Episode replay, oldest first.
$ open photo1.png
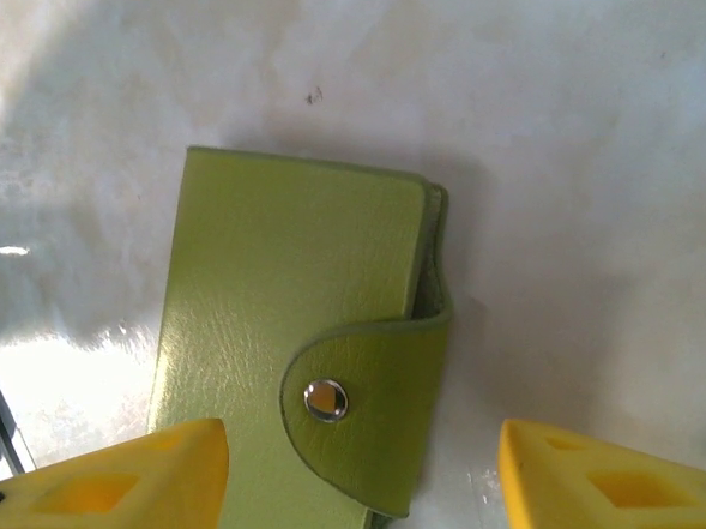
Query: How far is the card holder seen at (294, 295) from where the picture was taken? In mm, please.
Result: Approx. 113 millimetres
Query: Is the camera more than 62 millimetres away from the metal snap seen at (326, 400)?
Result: Yes
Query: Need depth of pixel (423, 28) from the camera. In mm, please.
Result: Approx. 116 millimetres
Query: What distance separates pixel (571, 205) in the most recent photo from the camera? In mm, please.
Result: Approx. 100 millimetres
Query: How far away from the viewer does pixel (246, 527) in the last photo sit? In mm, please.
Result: Approx. 124 millimetres
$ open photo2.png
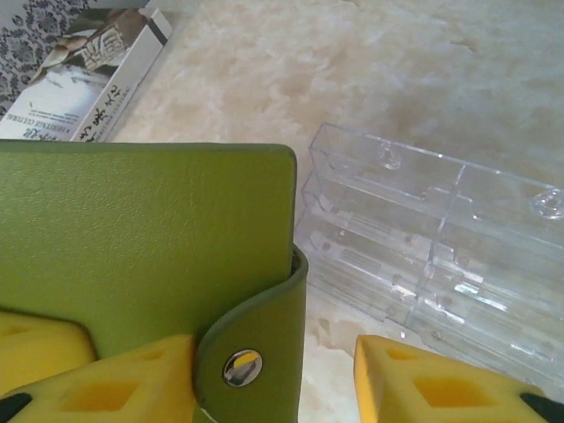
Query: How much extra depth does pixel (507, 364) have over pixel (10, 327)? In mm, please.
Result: Approx. 178 millimetres
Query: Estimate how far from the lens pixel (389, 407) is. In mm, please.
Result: Approx. 69 millimetres
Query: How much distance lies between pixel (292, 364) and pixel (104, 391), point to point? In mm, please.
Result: Approx. 44 millimetres
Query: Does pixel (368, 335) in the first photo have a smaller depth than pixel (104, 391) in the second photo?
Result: No
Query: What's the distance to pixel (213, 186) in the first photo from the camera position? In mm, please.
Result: Approx. 126 millimetres
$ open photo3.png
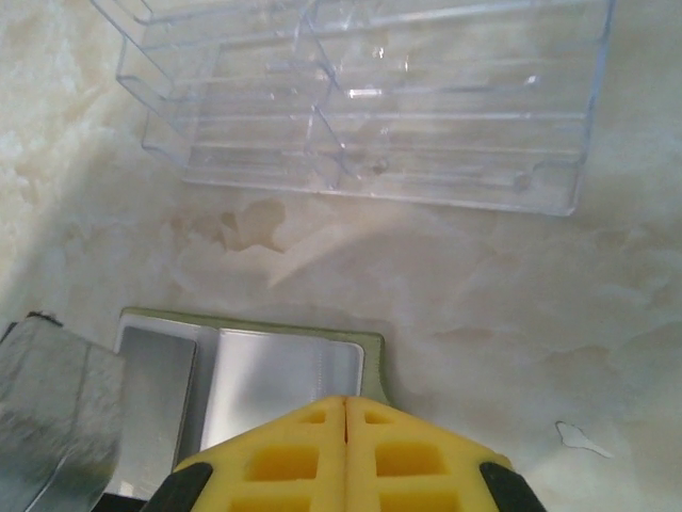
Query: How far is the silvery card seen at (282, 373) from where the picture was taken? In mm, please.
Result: Approx. 181 millimetres
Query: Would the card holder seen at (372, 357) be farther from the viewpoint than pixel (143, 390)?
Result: No
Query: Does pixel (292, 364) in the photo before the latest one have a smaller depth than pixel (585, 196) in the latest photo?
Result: Yes
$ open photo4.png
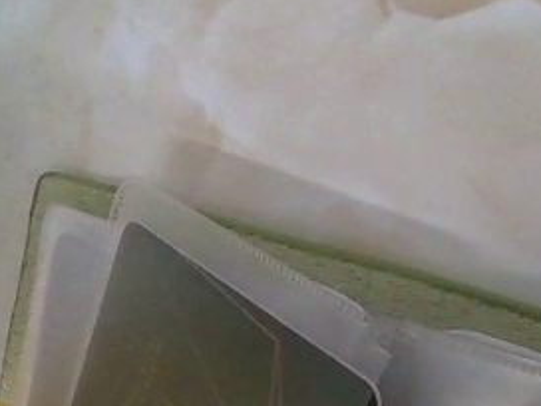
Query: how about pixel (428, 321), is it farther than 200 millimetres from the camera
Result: No
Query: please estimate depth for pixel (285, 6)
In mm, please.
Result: Approx. 123 millimetres
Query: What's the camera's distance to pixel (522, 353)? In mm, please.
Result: Approx. 94 millimetres
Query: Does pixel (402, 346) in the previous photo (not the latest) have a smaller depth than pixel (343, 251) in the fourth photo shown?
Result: No
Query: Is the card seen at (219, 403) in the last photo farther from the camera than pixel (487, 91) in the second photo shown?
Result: No
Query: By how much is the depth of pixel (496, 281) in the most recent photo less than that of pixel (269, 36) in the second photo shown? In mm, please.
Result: 390 millimetres
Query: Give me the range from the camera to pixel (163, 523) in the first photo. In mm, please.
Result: Approx. 66 millimetres
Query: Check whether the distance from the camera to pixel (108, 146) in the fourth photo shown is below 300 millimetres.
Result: Yes
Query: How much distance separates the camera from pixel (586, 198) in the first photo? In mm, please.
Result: Approx. 99 millimetres
